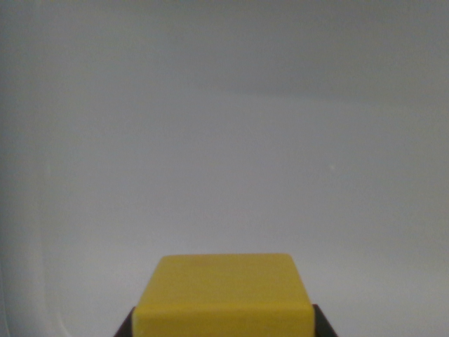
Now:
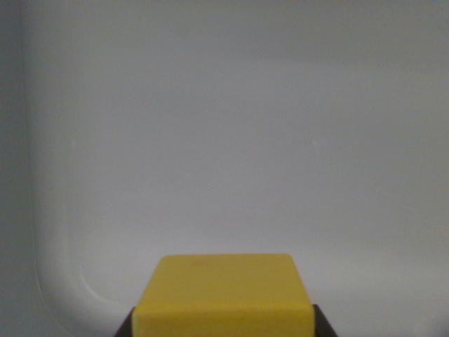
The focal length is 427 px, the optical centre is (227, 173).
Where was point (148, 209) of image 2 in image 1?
[137, 244]
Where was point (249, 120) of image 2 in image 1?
[255, 140]
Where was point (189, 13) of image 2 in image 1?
[184, 15]
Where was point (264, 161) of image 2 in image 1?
[273, 188]
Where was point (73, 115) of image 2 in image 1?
[48, 135]
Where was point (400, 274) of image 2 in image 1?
[431, 319]
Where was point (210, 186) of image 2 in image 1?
[210, 217]
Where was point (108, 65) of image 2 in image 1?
[89, 76]
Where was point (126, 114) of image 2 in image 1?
[111, 133]
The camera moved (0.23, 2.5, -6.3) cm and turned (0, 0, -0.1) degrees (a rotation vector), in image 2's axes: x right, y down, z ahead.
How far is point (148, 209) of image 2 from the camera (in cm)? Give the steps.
Same point in image 1: (137, 244)
Lens distortion: small
Without the rotation = (137, 244) rotated by (0, 0, 0.1) degrees = (137, 244)
Shift in y = 244 − 209 = 35 px
Pixels from centre = 244 − 173 = 71 px
Depth = (focal length × move down − pixels from centre × move ahead) / shift = (427 × 2.5 − 71 × (-6.3)) / 35 = (1067.5 − (-447.3)) / 35 = 1514.8 / 35 = 43.3 cm
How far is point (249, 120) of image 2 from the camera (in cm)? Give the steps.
Same point in image 1: (255, 140)
Lens distortion: small
Without the rotation = (255, 140) rotated by (0, 0, 0.1) degrees = (255, 140)
Shift in y = 140 − 120 = 20 px
Pixels from centre = 140 − 173 = -33 px
Depth = (focal length × move down − pixels from centre × move ahead) / shift = (427 × 2.5 − (-33) × (-6.3)) / 20 = (1067.5 − 207.9) / 20 = 859.6 / 20 = 43.0 cm
